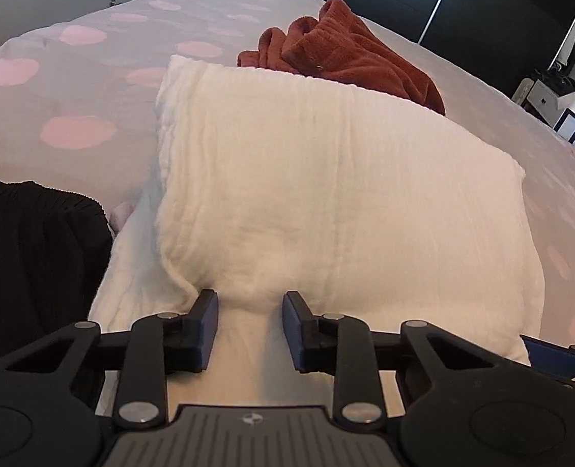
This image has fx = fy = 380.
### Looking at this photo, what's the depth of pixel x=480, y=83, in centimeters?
About 136.4 cm.

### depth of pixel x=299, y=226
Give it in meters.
0.157 m.

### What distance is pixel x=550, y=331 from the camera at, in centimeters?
Estimated at 37.9 cm.

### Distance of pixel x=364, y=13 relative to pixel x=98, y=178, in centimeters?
About 239.9 cm, straight-line.

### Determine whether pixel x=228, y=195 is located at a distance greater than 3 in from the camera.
Yes.

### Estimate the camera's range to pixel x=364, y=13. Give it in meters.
Looks like 2.135 m.

